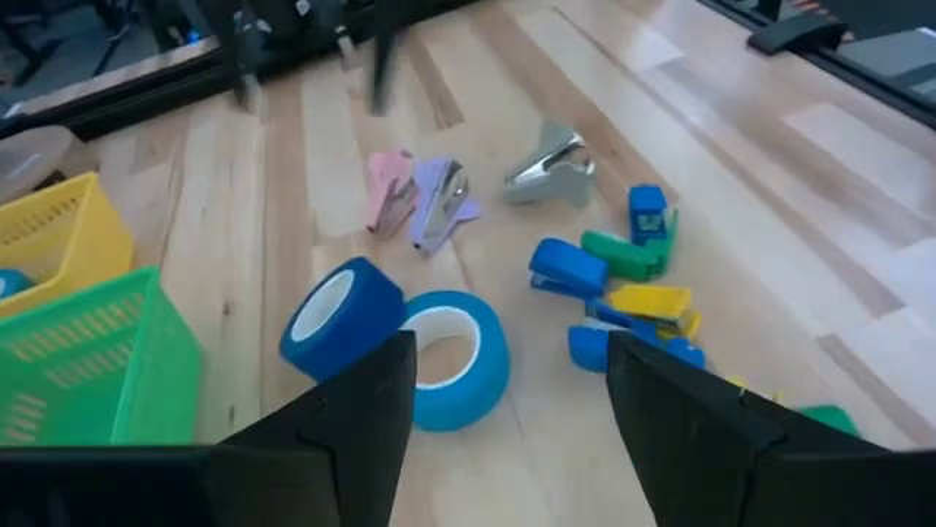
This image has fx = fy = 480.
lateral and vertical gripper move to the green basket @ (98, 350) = Left by 21.9 centimeters / down by 7.8 centimeters.
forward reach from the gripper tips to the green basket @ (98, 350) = 13.3 centimeters.
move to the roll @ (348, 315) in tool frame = Left by 6.4 centimeters / down by 3.5 centimeters / forward by 9.1 centimeters.
